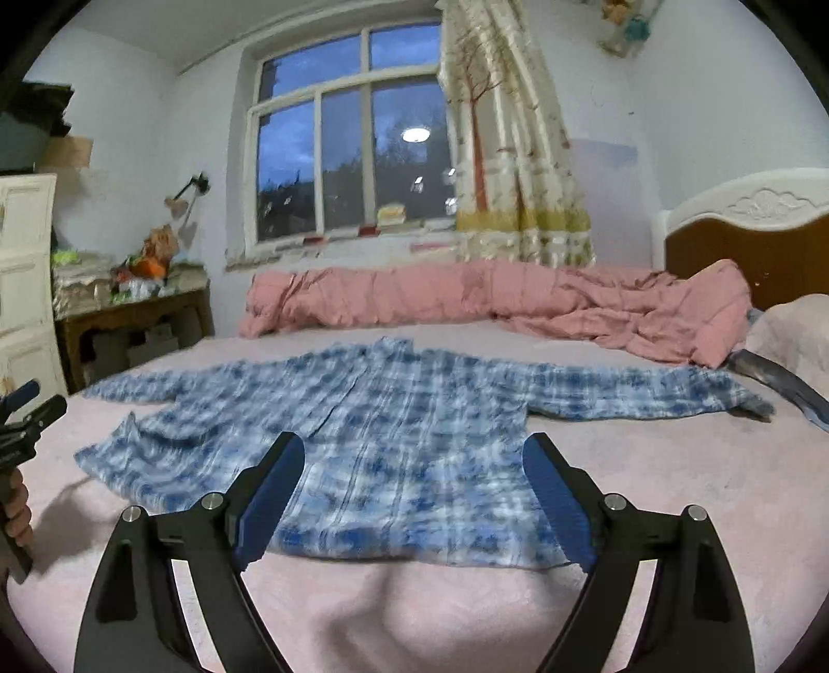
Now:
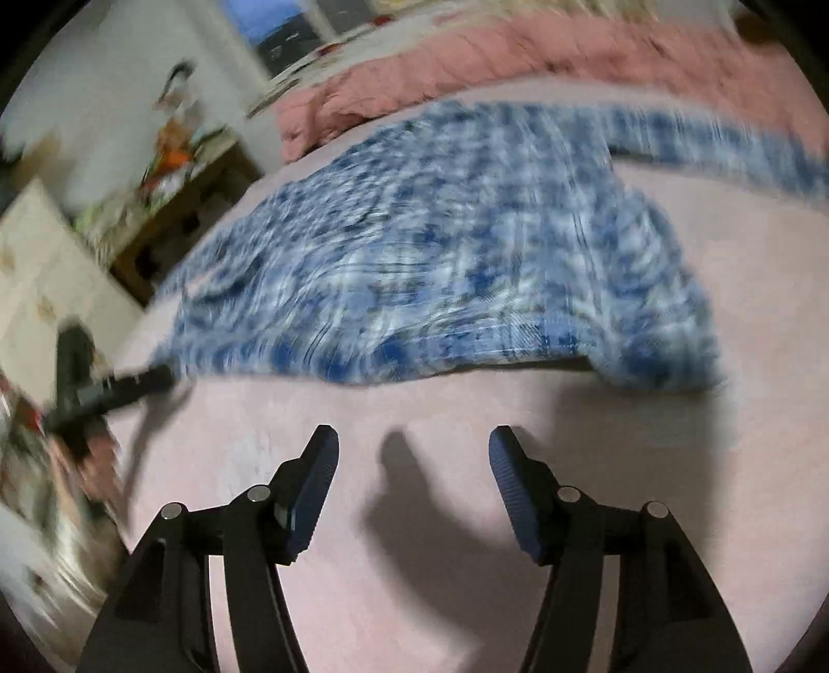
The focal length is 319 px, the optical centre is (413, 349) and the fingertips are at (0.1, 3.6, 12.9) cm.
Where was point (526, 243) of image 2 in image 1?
[454, 481]
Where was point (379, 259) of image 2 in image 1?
[335, 475]
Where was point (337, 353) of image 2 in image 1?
[296, 529]
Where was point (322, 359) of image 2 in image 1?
[283, 530]
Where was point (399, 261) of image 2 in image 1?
[351, 481]
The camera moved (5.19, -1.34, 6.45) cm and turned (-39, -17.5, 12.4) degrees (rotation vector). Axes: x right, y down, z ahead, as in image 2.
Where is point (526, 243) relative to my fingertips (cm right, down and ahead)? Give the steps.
In image 1: (454, 481)
Lens distortion: too large to triangulate
Depth ~ 21.4 cm
Right of the camera ~ 8.3 cm
Down from the camera ~ -7.8 cm
Offset = (right, down, depth) - fingertips = (8.3, -7.8, 21.4) - (0.1, 3.6, 12.9) = (8.2, -11.4, 8.5) cm
Would the fingertips close on that exact spot? no
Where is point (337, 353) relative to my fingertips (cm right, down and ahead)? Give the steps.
In image 1: (296, 529)
Lens distortion: too large to triangulate
Depth ~ 20.1 cm
Right of the camera = (x - centre x) * depth / focal length = (337 - 413) * 20.1 / 319 = -4.8 cm
Down from the camera = (y - centre y) * depth / focal length = (353 - 349) * 20.1 / 319 = 0.3 cm
Offset = (right, down, depth) - fingertips = (-4.8, 0.3, 20.1) - (0.1, 3.6, 12.9) = (-4.9, -3.3, 7.2) cm
Would the fingertips close on that exact spot? no
